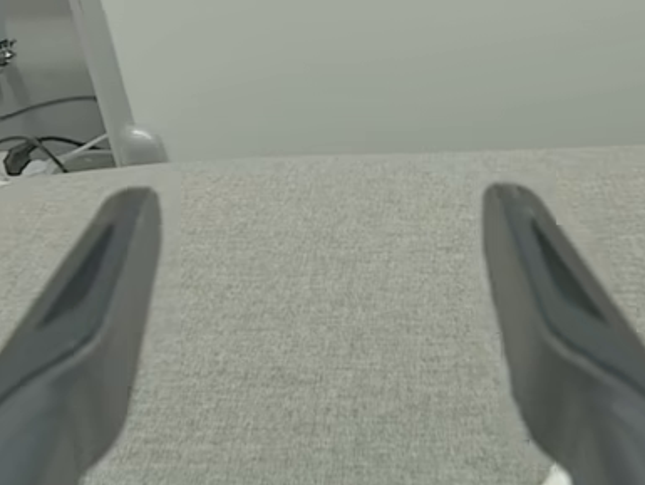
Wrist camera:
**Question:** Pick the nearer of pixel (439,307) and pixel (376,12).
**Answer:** pixel (439,307)

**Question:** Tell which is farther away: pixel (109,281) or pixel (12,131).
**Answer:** pixel (12,131)

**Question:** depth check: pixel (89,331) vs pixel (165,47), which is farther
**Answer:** pixel (165,47)

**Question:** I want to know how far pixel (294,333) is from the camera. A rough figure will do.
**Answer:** 29 centimetres

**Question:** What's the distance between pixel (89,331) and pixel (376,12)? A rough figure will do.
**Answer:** 54 centimetres

